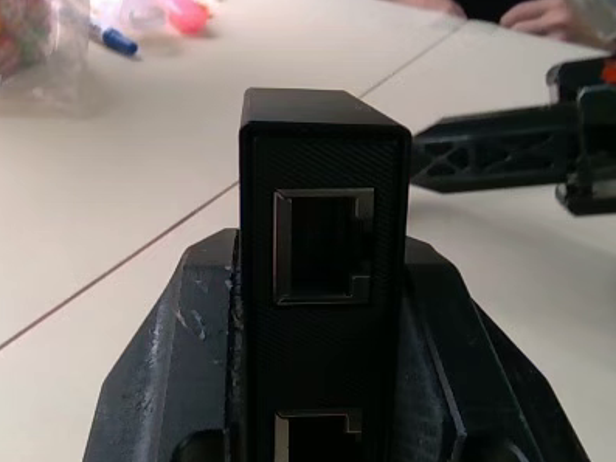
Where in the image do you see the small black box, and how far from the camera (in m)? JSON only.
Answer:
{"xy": [318, 340], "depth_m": 0.075}

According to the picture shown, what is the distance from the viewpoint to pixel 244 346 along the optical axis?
0.068 meters

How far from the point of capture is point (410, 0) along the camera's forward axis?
2.595ft

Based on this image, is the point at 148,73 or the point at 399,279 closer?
the point at 399,279

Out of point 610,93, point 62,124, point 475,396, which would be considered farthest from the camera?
point 62,124

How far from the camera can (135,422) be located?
0.198ft

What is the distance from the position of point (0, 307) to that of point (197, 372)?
169 millimetres

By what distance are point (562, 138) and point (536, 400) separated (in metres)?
0.174

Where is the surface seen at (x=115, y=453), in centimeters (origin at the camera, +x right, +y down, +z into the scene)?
(-1.8, 2.1, 5.8)

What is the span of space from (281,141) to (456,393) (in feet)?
0.106

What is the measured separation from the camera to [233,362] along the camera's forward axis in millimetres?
65

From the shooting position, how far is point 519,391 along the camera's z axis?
0.066 m

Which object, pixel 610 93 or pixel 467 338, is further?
pixel 610 93

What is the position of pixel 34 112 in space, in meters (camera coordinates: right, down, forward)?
(-0.156, -0.068, 0.333)

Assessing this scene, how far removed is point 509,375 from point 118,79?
0.370 meters

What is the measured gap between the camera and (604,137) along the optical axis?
0.214m

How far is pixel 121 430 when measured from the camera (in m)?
0.060

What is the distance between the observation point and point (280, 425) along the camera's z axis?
0.077 metres
